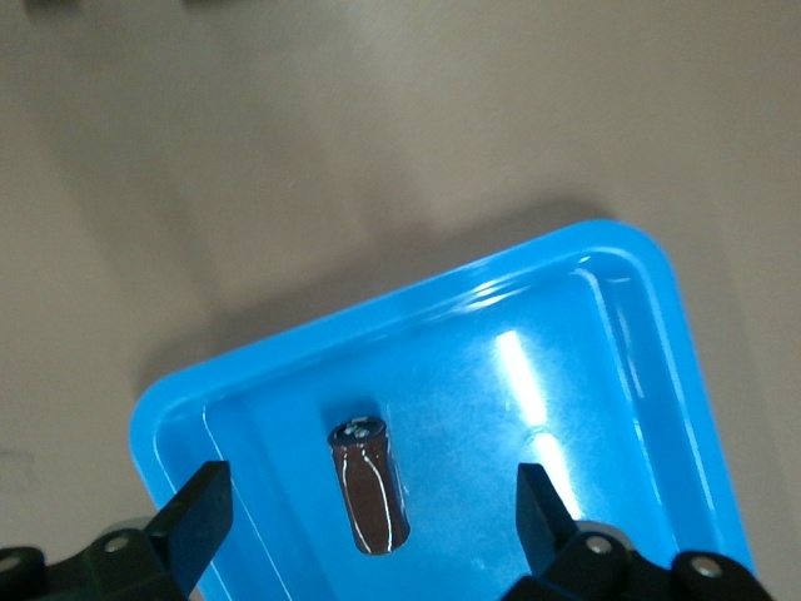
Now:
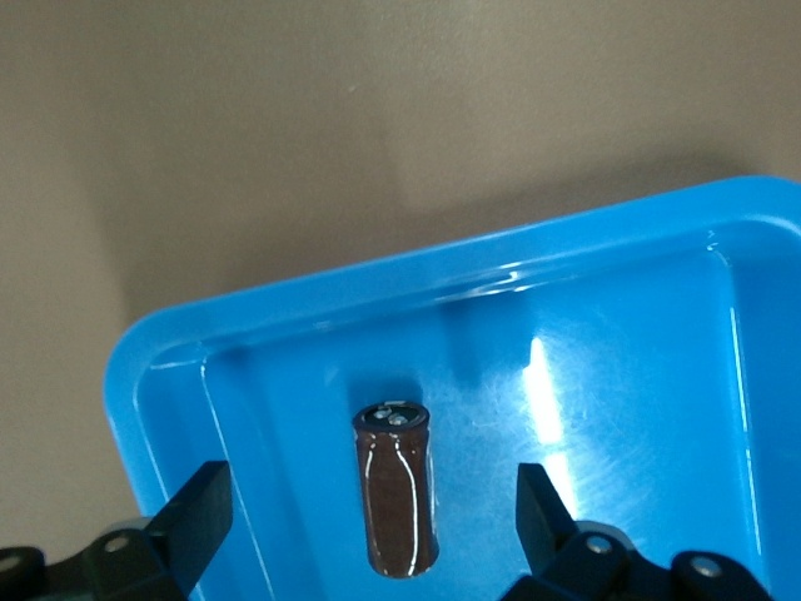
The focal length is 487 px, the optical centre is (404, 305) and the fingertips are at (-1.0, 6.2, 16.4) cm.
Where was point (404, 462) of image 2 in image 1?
[371, 465]
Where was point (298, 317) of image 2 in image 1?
[278, 365]
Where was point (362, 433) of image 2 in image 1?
[336, 448]
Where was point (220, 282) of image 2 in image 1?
[213, 347]
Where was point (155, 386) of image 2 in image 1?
[170, 435]
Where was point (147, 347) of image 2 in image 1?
[159, 406]
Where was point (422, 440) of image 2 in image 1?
[383, 445]
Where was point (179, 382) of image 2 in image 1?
[187, 429]
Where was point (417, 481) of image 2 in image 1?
[383, 478]
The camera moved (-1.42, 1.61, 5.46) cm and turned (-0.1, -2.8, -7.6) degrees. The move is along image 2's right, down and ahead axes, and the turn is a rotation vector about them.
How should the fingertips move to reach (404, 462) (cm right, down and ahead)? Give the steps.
Match in image 1: (371, 465)
Lens distortion: small
Without the rotation = (371, 465) rotated by (0.1, 2.8, 7.6) degrees = (374, 459)
Parallax in x = 374 - 404 = -30 px
Pixels from centre = 374 - 404 = -30 px
Depth = (focal length · move right - pixels from centre · move ahead) / parallax = (487 · (-1.42) - (-30) · 5.46) / (-30) = (-691.54 - (-163.8)) / (-30) = -527.74 / (-30) = 17.6 cm
Right of the camera = (x - centre x) · depth / focal length = (404 - 404) · 17.6 / 487 = 0.0 cm
Down from the camera = (y - centre y) · depth / focal length = (462 - 305) · 17.6 / 487 = 5.7 cm
From the fingertips = (right, down, depth) - fingertips = (0.0, 5.7, 17.6) - (-1.0, 6.2, 16.4) = (1.0, -0.5, 1.2) cm
Between the fingers? maybe
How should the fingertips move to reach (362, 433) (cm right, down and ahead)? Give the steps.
Match in image 1: (336, 448)
Lens distortion: small
Without the rotation = (336, 448) rotated by (0.1, 2.8, 7.6) degrees = (342, 438)
Parallax in x = 342 - 362 = -20 px
Pixels from centre = 342 - 404 = -62 px
Depth = (focal length · move right - pixels from centre · move ahead) / parallax = (487 · (-1.42) - (-62) · 5.46) / (-20) = (-691.54 - (-338.52)) / (-20) = -353.02 / (-20) = 17.7 cm
Right of the camera = (x - centre x) · depth / focal length = (362 - 404) · 17.7 / 487 = -1.5 cm
Down from the camera = (y - centre y) · depth / focal length = (433 - 305) · 17.7 / 487 = 4.7 cm
From the fingertips = (right, down, depth) - fingertips = (-1.5, 4.7, 17.7) - (-1.0, 6.2, 16.4) = (-0.5, -1.5, 1.3) cm
Between the fingers? maybe
